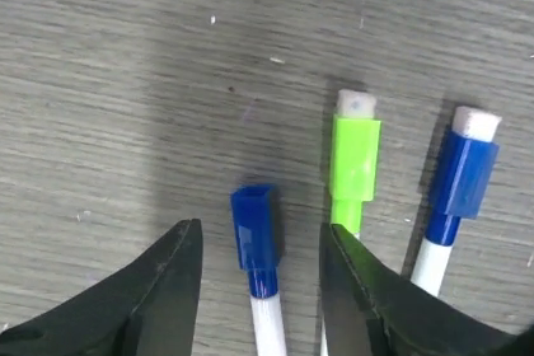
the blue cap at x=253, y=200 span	3 cm
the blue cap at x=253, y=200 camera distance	16 cm
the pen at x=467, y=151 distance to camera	15 cm
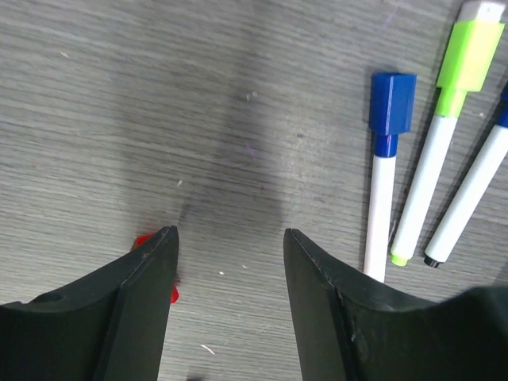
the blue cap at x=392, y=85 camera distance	13 cm
